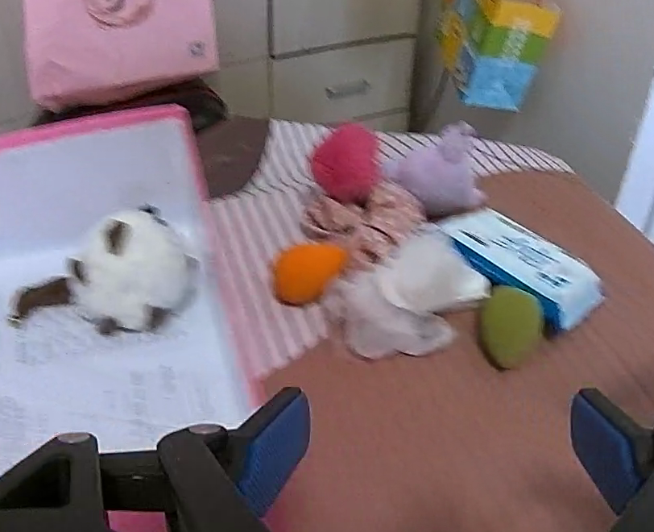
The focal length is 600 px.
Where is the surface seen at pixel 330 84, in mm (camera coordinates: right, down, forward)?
(0, -393, 1270)

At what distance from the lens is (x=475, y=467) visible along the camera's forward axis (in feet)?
1.05

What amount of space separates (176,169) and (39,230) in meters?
0.12

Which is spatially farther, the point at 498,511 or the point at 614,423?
the point at 498,511

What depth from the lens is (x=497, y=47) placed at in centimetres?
85.2

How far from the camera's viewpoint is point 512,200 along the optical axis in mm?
527

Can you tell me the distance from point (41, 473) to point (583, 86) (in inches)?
36.43

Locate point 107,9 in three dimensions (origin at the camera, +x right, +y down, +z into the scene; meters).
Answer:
(-0.365, -0.400, 0.855)

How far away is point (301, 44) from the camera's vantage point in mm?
1178

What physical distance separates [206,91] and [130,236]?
71.6cm

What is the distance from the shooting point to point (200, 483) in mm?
80

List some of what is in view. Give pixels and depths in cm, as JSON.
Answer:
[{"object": "blue-white tissue pack", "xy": [525, 266], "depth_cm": 40.6}, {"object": "pink box", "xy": [50, 145], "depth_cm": 40.0}]

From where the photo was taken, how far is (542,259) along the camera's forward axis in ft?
1.38

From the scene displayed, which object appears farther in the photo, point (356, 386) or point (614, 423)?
point (356, 386)

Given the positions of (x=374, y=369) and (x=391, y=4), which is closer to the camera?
(x=374, y=369)

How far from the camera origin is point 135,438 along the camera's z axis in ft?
1.09

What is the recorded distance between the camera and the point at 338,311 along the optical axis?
0.39 meters

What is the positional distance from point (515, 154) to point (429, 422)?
0.35 meters
